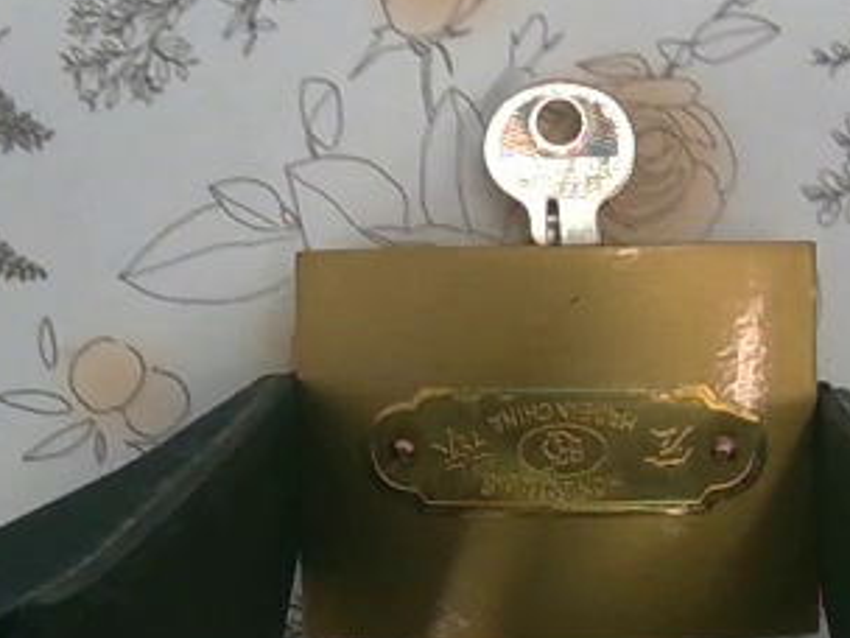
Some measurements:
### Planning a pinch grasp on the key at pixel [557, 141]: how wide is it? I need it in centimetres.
1.9 cm

